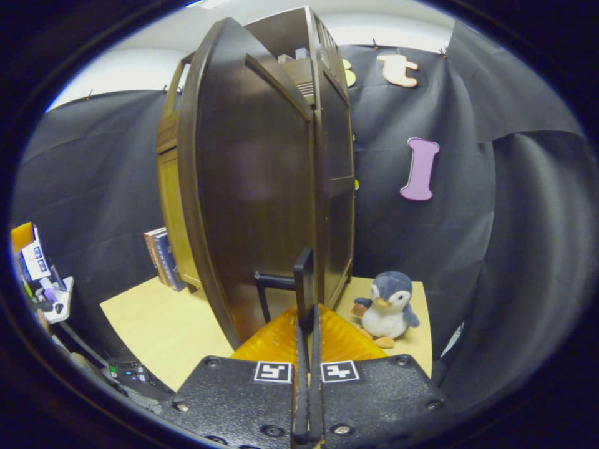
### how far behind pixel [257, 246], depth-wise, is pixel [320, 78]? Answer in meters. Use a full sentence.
Relative to pixel [257, 246], pixel [320, 78] is further back by 0.109 m.

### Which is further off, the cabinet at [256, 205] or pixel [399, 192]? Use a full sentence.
For the cabinet at [256, 205] versus pixel [399, 192], the deeper object is pixel [399, 192].

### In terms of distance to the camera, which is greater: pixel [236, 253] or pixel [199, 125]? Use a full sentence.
Checking pixel [236, 253] against pixel [199, 125], the farther from the camera turns out to be pixel [236, 253].

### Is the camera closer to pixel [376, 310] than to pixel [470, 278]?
yes

